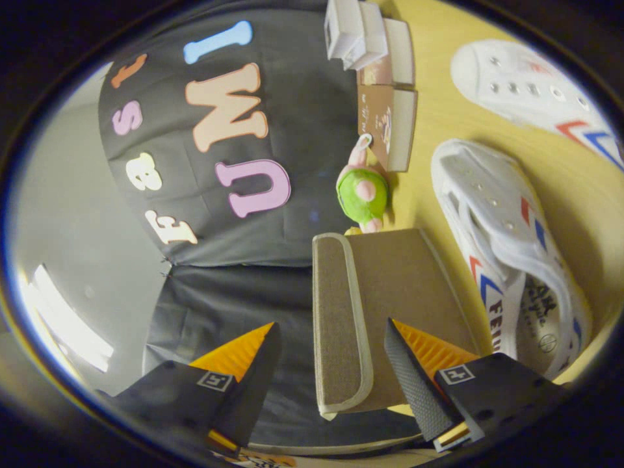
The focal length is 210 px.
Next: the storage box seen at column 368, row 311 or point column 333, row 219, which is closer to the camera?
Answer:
The storage box seen at column 368, row 311, by the look of it.
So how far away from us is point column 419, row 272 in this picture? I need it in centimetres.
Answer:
Looks like 22 cm.
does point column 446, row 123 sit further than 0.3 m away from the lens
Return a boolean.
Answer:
false
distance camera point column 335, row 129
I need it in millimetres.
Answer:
About 667 mm.
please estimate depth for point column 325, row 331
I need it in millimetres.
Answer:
Roughly 177 mm.
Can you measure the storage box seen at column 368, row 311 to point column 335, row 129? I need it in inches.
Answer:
28 in
